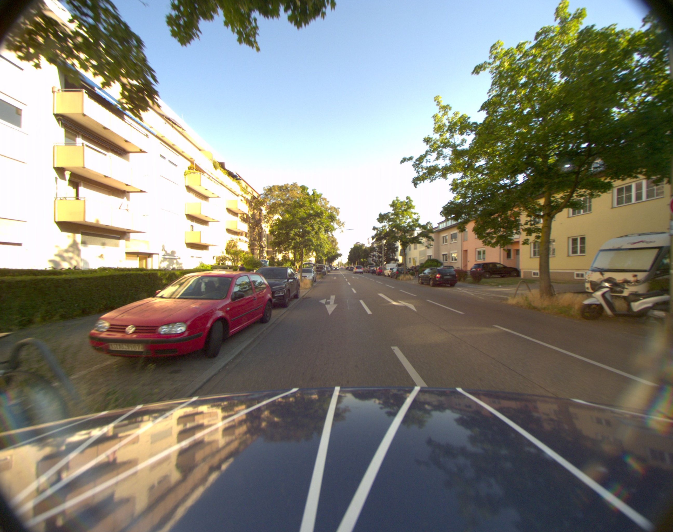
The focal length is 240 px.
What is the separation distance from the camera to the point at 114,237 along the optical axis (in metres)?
15.3

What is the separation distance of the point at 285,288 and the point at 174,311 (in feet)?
16.0

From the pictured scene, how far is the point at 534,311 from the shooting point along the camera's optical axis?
8.42 metres

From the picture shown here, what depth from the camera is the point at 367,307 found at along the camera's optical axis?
9.22 metres

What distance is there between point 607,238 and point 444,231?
25308mm

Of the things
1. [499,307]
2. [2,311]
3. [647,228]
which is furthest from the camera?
[647,228]

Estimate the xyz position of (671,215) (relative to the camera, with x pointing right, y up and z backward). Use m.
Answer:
(7.35, 1.17, -5.20)

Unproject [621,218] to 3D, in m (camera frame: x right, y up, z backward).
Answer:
(18.43, 3.22, -15.36)

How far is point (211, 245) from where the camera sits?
83.1 feet

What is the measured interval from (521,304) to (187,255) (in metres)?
25.6

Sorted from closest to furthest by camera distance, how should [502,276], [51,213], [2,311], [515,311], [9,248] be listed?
[2,311] < [515,311] < [9,248] < [51,213] < [502,276]

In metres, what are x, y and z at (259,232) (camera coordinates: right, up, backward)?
(-14.52, 6.63, -43.69)

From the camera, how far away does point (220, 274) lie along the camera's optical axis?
1836cm

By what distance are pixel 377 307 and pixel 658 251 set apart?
10651 millimetres

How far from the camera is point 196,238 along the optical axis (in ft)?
72.9

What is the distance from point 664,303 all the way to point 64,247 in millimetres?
23244

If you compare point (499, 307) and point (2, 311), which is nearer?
point (2, 311)

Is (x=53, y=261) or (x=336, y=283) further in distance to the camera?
(x=336, y=283)

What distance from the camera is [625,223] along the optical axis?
1518 cm

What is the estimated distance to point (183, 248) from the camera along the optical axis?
22.1 meters

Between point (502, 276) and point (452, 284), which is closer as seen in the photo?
point (452, 284)

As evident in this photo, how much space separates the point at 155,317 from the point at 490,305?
38.1 feet

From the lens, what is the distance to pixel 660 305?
5.71 meters
